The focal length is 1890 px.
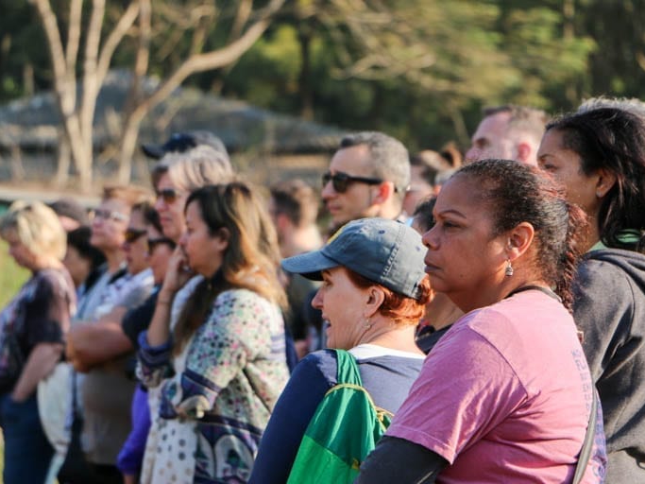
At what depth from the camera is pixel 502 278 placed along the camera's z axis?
170 inches

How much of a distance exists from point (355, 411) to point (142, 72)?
1659 inches

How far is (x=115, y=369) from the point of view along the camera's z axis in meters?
10.1

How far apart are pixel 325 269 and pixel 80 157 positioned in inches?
1597

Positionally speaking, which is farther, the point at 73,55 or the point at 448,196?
the point at 73,55

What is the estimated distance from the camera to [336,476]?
449 cm

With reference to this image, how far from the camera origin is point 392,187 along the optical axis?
9311mm

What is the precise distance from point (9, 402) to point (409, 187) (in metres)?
2.88

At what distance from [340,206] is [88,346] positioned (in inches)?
60.6

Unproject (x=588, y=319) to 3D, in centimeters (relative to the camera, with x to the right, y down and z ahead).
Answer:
(71, 21, 507)

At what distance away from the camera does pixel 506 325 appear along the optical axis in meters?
3.94

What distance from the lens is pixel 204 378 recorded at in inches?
291

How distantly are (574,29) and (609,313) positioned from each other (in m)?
42.4

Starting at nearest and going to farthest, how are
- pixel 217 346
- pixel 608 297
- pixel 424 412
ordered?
1. pixel 424 412
2. pixel 608 297
3. pixel 217 346

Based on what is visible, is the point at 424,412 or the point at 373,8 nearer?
the point at 424,412

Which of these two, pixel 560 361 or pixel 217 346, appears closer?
pixel 560 361

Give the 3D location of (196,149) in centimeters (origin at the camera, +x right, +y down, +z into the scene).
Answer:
(-68, -50, 1018)

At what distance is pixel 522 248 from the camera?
14.2 ft

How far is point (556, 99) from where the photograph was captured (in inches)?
1867

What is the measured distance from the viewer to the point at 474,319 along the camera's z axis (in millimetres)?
3963

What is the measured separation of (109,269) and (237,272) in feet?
13.0

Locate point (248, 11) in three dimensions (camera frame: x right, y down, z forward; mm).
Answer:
(-1957, -6111, 50281)

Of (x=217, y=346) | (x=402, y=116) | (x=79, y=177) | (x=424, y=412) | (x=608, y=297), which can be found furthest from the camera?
(x=402, y=116)
